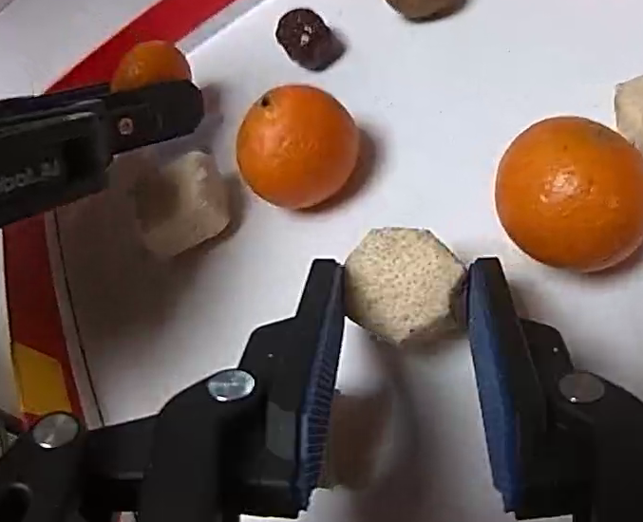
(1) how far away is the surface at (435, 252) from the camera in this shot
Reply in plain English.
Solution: Measured from the camera, the surface at (435, 252) is 12.0 centimeters away.
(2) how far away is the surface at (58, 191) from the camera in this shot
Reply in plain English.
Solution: Measured from the camera, the surface at (58, 191) is 11.7 centimeters away.
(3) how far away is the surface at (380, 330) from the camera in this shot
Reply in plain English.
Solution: Measured from the camera, the surface at (380, 330) is 12.3 centimeters away.
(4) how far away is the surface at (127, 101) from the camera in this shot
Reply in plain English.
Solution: Measured from the camera, the surface at (127, 101) is 16.8 centimeters away.
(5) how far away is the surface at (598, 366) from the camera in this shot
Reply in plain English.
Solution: Measured from the camera, the surface at (598, 366) is 11.5 centimeters away.
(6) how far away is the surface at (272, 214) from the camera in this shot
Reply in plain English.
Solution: Measured from the camera, the surface at (272, 214) is 17.3 centimeters away.
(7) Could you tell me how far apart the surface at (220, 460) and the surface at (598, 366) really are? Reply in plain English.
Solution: Straight-line distance, the surface at (220, 460) to the surface at (598, 366): 8.3 centimeters.
